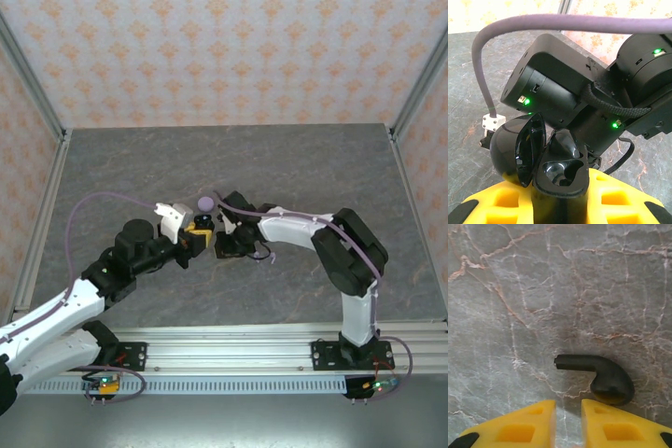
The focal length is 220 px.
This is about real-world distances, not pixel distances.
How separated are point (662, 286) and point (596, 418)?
48mm

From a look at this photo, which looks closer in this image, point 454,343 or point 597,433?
point 597,433

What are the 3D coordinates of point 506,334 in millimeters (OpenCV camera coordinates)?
(-25, -1, 104)

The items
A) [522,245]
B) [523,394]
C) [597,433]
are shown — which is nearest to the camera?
[597,433]

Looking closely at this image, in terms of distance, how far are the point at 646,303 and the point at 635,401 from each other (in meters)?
0.038

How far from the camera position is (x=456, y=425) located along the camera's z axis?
0.474 ft

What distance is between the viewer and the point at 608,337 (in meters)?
0.081

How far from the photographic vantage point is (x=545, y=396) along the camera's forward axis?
10.3 centimetres

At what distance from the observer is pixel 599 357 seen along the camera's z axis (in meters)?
0.084

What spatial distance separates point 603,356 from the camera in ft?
0.277

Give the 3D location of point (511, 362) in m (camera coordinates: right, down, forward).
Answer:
(-0.024, 0.013, 0.107)

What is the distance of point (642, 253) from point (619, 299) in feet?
0.055

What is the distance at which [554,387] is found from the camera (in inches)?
3.92

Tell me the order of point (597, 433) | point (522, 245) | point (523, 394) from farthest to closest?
1. point (523, 394)
2. point (522, 245)
3. point (597, 433)

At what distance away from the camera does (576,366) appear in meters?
0.086

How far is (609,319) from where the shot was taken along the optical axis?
79mm

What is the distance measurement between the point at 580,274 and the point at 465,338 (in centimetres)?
7.4

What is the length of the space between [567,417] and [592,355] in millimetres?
35

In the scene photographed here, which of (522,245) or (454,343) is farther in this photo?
(454,343)

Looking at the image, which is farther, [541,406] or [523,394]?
[523,394]

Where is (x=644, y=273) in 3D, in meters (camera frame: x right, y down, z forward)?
(0.028, -0.021, 0.070)

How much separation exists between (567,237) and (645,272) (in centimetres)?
3.0

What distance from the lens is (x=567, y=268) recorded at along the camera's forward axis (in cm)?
8.1
